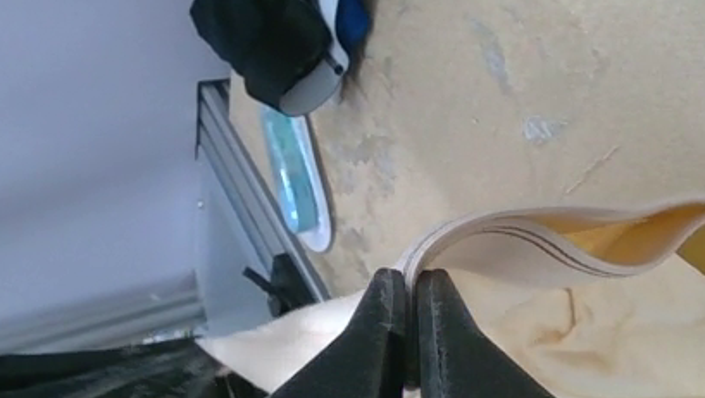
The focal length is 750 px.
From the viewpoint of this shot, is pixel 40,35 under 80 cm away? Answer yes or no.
Yes.
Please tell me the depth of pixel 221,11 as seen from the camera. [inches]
17.8 in.
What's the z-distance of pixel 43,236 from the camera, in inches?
29.2 in.
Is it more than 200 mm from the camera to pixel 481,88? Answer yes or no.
Yes.
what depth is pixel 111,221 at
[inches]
30.2 in.
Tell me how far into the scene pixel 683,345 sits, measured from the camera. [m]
0.224 m.
